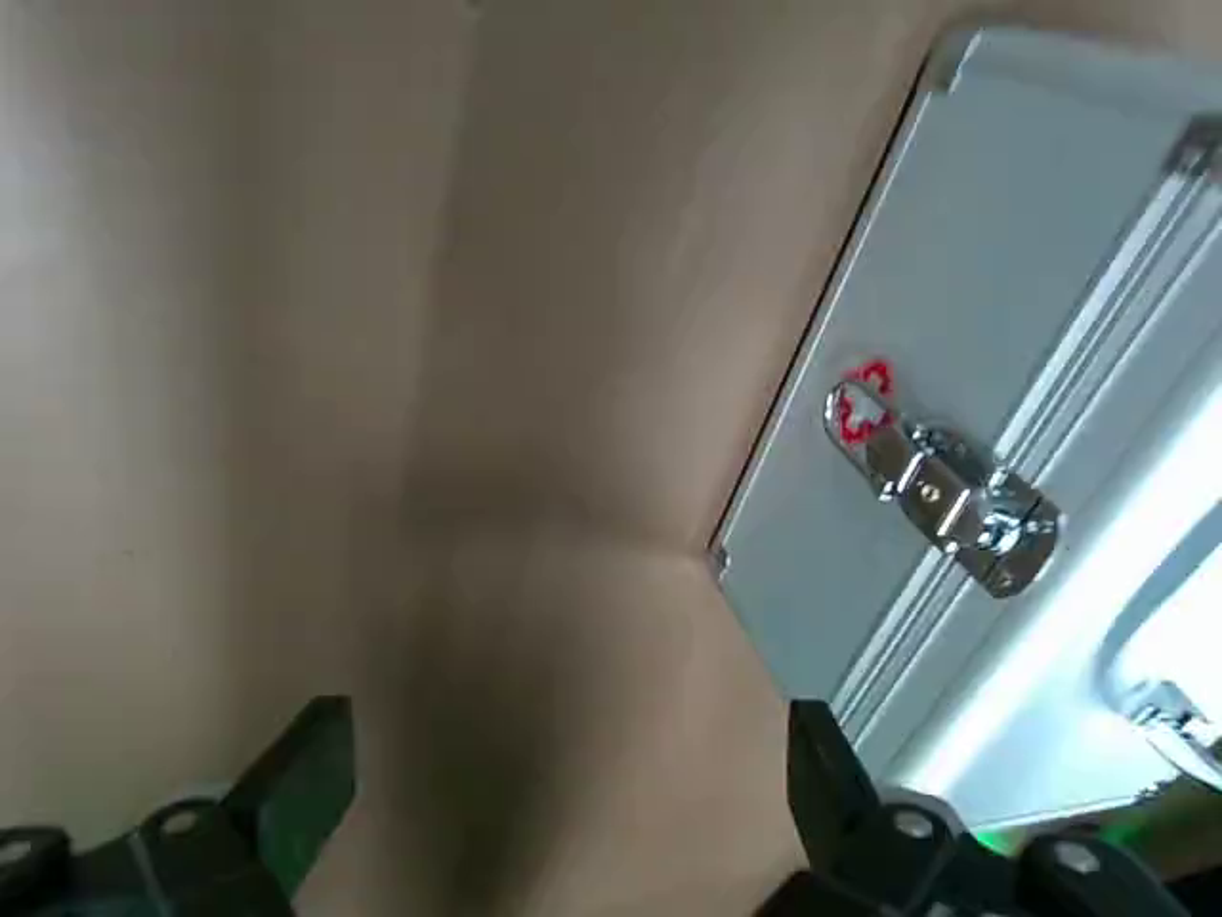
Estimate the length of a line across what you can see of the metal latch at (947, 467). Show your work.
Actual size ≈ 3.2 cm
Edges: (905, 517), (971, 440)
Size in pixels = sqrt((971 - 905)^2 + (517 - 440)^2) = 101 px
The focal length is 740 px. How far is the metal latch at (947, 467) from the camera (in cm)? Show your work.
Depth = focal length * actual size / size in pixels = 740 * 3.2 / 101 = 23.4 cm
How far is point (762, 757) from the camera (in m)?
0.512
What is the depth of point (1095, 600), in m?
0.203
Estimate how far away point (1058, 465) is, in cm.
20.2
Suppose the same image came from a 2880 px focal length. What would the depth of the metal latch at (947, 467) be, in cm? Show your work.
Depth = focal length * actual size / size in pixels = 2880 * 3.2 / 101 = 91.2 cm
